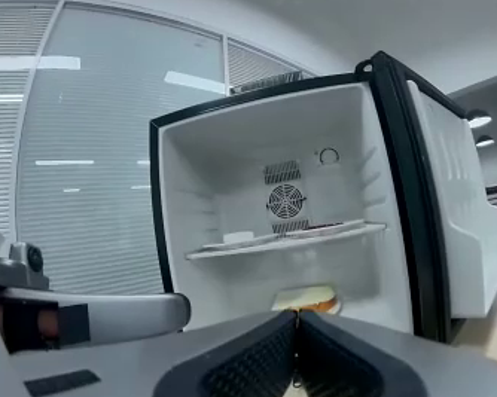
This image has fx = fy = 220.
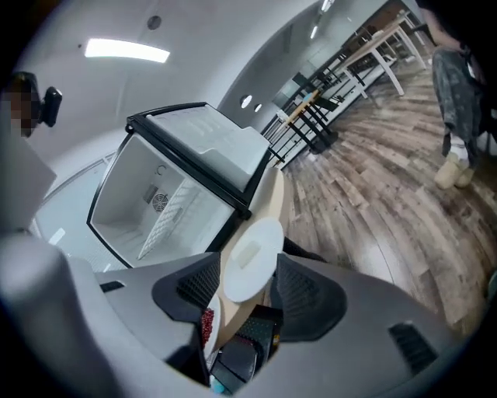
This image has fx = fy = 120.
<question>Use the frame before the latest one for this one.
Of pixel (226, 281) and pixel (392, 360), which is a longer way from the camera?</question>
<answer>pixel (226, 281)</answer>
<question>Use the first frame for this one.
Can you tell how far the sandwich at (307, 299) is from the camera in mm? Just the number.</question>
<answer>435</answer>
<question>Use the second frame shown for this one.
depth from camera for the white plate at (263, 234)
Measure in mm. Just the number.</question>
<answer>199</answer>
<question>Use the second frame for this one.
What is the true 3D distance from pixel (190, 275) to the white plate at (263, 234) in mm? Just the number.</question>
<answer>156</answer>
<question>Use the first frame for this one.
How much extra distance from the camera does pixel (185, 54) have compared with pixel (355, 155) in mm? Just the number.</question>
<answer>914</answer>
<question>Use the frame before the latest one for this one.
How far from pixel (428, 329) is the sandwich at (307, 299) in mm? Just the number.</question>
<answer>249</answer>
